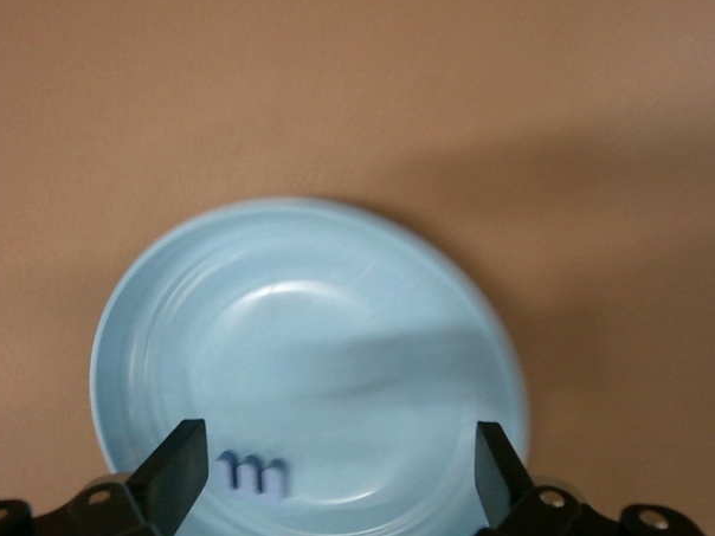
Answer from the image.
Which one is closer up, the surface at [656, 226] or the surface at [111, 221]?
The surface at [656, 226]
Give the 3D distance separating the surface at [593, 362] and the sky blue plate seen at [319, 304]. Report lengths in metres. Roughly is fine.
Roughly 0.13 meters
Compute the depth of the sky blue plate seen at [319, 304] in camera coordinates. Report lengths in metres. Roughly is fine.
Roughly 0.21 meters
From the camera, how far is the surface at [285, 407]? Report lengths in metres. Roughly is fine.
Roughly 0.22 meters
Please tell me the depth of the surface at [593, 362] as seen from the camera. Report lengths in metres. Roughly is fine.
Roughly 0.20 meters
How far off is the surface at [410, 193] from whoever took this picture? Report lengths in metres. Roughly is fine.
Roughly 0.20 meters
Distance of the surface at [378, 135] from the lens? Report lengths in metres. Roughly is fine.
Roughly 0.20 meters
